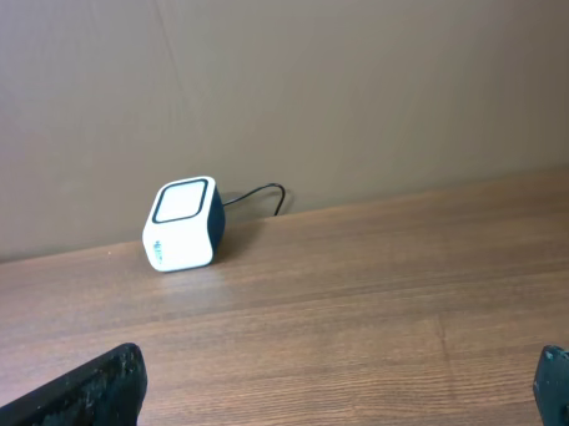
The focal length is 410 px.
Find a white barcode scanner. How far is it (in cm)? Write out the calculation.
Pixel: (185, 227)
Edges: (143, 231), (223, 217)
Span in pixels = sqrt((223 - 143)**2 + (231 - 217)**2) = 81 px
Actual span ~ 10.5 cm
Depth = focal length * actual span / span in pixels = 410 * 10.5 / 81 = 53.1 cm
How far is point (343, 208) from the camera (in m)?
0.62
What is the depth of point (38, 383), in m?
0.39
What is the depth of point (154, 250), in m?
0.53
